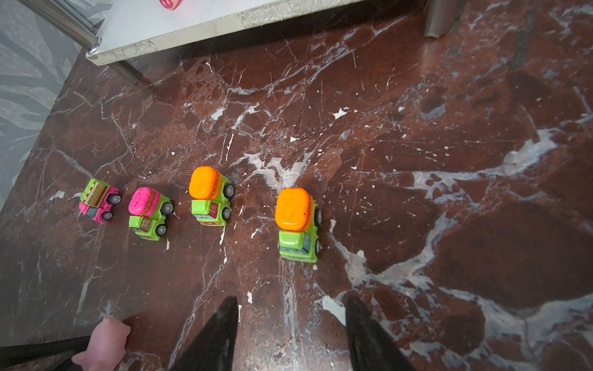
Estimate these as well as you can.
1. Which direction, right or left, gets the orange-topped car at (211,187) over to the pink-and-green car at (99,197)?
Left
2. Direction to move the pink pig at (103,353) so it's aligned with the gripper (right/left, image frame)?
Right
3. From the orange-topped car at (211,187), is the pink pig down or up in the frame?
Down
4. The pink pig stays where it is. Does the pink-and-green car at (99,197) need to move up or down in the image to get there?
Down
